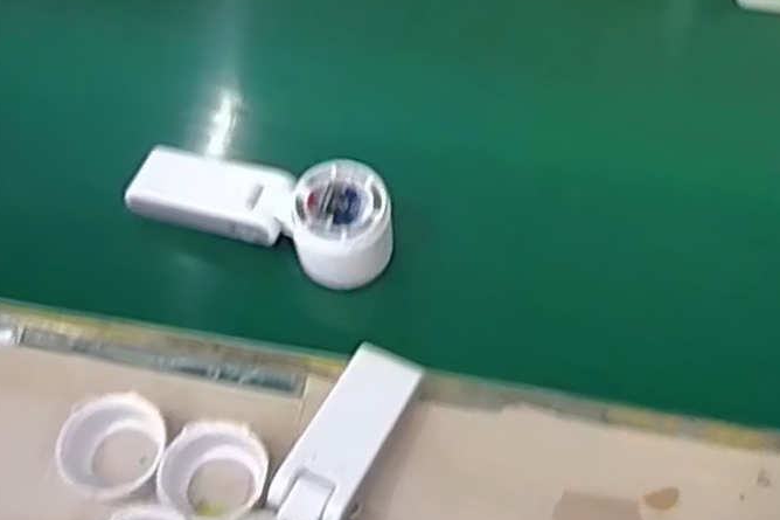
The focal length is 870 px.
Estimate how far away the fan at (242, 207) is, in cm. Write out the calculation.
Edge pixels: (145, 157), (392, 254)
True span ≈ 15.9 cm
Apparent span = √((392 − 145)² + (254 − 157)²) = 265 px
Distance = focal length × true span / apparent span = 870 × 15.9 / 265 = 52.2 cm
